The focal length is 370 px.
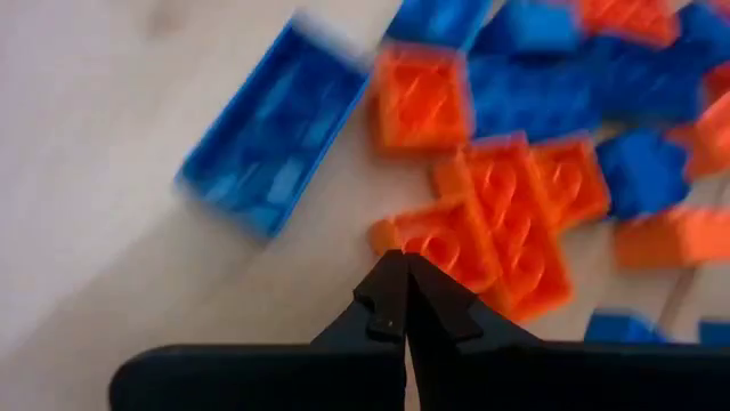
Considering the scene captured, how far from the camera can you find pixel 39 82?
0.109 meters

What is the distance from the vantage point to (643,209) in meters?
0.160

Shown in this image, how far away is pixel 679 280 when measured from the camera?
19.0 cm

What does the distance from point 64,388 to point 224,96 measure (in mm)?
97

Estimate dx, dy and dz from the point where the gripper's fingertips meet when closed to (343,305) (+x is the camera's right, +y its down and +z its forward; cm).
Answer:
(-1.8, 1.4, 1.8)

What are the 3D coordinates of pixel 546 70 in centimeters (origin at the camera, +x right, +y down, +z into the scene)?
(7.5, -5.8, 15.4)

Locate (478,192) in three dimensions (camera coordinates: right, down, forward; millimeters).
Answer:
(40, -6, 133)

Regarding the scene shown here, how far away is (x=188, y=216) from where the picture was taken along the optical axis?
116 millimetres

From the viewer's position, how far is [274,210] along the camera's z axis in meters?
0.115

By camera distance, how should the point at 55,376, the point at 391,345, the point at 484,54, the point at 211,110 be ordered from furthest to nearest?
the point at 484,54 → the point at 211,110 → the point at 55,376 → the point at 391,345

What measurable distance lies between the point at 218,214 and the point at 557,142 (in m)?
0.132

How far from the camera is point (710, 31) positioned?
17.8cm

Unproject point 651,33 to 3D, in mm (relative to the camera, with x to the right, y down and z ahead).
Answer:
(135, -83, 174)

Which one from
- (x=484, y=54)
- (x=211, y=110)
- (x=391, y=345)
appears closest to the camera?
(x=391, y=345)

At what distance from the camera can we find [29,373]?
0.316 ft

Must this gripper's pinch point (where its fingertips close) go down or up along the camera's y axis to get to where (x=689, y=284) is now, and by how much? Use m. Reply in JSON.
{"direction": "down", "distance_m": 0.021}

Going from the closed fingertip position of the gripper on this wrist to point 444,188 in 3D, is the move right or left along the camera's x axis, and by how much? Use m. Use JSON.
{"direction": "right", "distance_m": 0.019}

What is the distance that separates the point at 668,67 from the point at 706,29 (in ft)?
0.075

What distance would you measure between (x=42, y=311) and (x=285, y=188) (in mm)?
73

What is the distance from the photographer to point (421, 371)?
0.081 m

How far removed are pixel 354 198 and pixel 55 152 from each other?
0.092 m

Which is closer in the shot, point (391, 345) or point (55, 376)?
point (391, 345)

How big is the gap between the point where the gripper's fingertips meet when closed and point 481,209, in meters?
0.042

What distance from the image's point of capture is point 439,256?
0.125 meters
